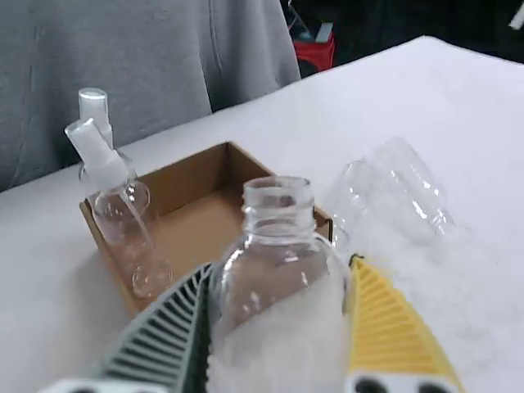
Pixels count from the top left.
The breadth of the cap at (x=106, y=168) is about 0.019 metres.
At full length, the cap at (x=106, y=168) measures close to 0.051 metres.
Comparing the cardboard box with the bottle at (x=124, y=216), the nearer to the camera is the bottle.
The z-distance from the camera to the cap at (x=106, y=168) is 0.257 metres.
